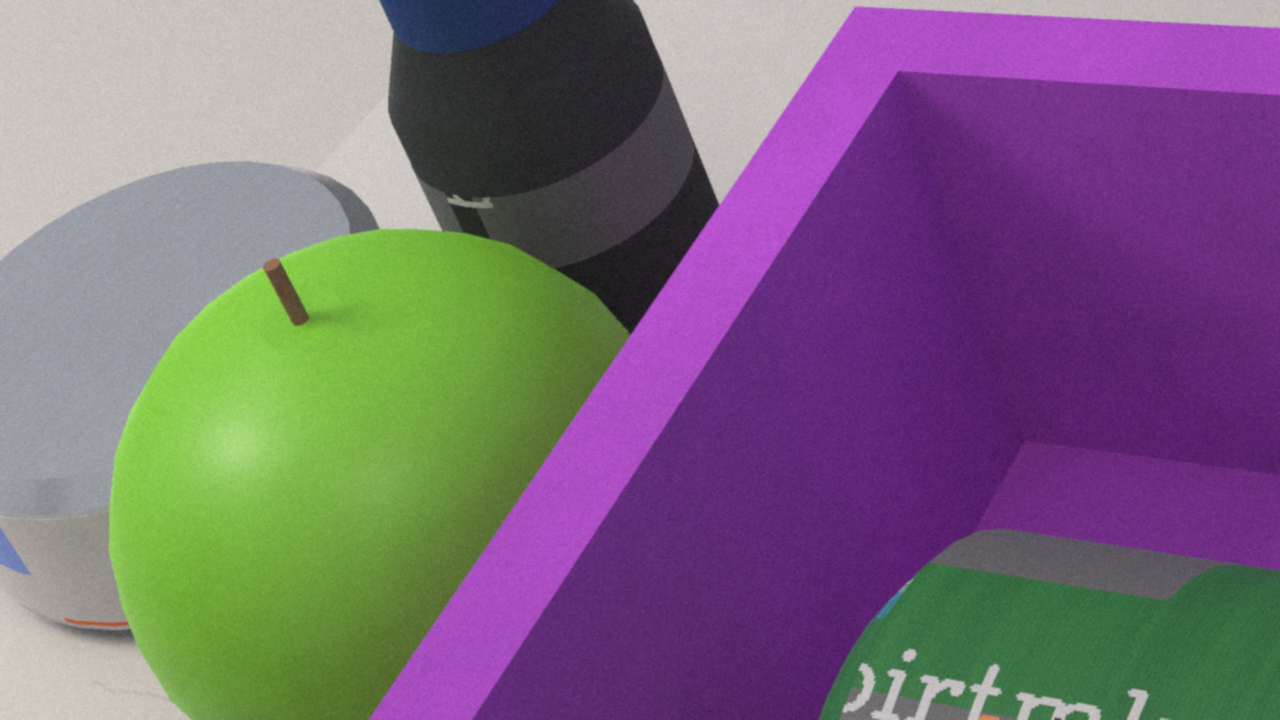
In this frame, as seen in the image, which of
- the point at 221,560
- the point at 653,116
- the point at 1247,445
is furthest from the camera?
the point at 653,116

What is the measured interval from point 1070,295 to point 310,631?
0.389 feet

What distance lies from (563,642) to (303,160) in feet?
0.811

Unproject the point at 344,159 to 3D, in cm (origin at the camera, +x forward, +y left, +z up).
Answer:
(60.1, 5.6, 3.8)

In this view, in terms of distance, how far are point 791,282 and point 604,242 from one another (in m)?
0.077

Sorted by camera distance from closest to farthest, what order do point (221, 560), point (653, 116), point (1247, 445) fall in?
point (221, 560)
point (1247, 445)
point (653, 116)

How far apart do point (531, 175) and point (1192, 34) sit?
4.29 inches

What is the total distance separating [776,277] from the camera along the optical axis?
0.413 meters

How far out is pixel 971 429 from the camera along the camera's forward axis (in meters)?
0.463

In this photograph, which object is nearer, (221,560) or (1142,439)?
(221,560)

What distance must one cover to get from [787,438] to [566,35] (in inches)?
3.38

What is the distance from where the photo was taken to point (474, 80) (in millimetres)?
473

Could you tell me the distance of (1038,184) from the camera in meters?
0.437

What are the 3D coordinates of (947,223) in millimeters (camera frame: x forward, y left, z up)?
(451, -44, 19)

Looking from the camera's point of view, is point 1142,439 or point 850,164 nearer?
point 850,164

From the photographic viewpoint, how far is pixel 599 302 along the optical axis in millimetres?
452

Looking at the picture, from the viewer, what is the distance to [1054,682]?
0.340 meters

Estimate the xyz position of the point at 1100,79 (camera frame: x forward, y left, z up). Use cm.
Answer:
(41.8, -6.1, 3.7)

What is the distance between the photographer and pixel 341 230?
0.521 metres

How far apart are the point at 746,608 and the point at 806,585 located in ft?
0.050

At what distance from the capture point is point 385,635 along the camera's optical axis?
1.367ft

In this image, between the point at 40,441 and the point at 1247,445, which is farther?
the point at 40,441

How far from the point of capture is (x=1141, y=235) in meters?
0.434
